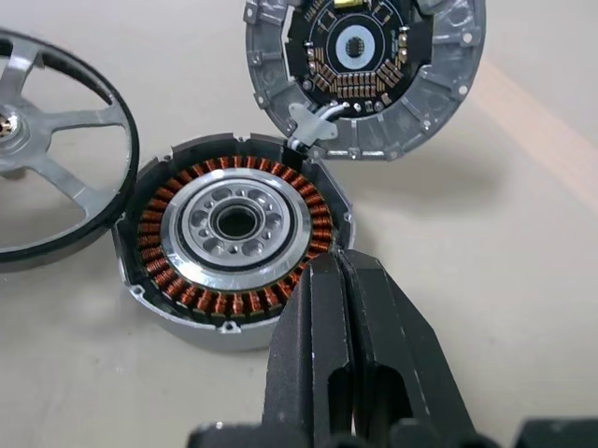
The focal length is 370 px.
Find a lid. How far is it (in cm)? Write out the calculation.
Location: (358, 79)
Edges: (252, 80), (472, 80)
Size in pixels = 472 - 252 = 220 px
Real size ≈ 8.6 cm
Distance from the camera = focal length * real size / size in pixels = 370 * 8.6 / 220 = 14.5 cm
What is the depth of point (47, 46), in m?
0.13
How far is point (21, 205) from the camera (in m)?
0.17
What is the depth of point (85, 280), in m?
0.15
